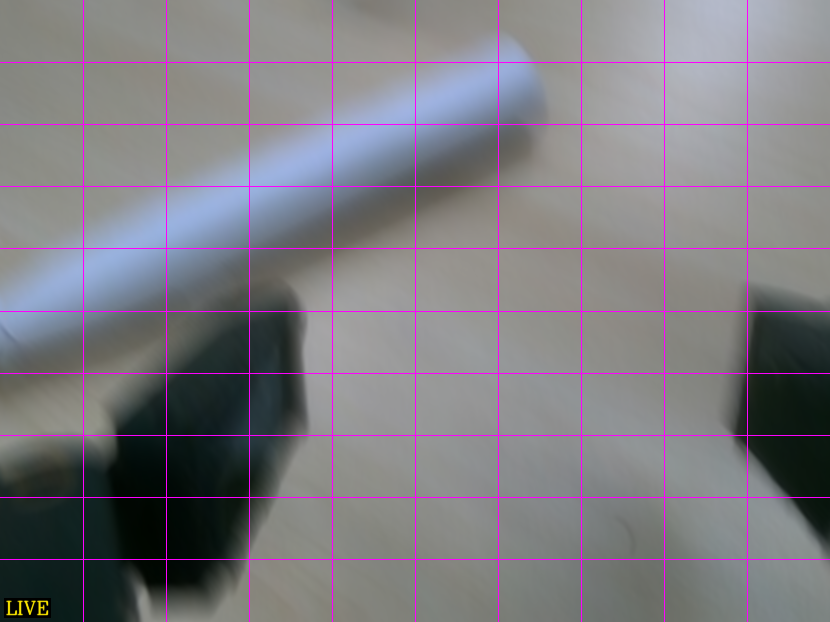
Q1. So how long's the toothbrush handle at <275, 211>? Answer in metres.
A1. 0.152 m

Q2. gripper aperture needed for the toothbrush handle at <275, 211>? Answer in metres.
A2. 0.024 m

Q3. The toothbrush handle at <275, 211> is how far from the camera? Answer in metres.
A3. 0.159 m

